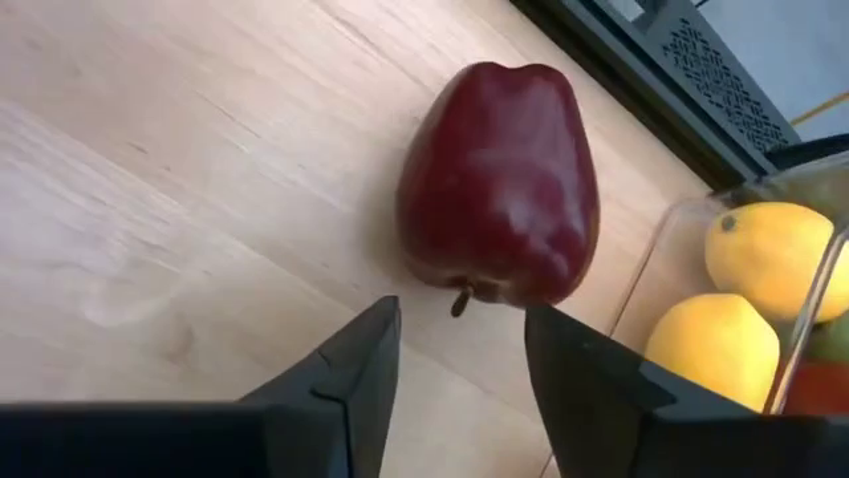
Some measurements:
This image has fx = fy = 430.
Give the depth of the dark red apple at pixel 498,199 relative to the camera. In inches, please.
Around 5.0 in.
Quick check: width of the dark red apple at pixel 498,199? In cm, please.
Around 6.6 cm.
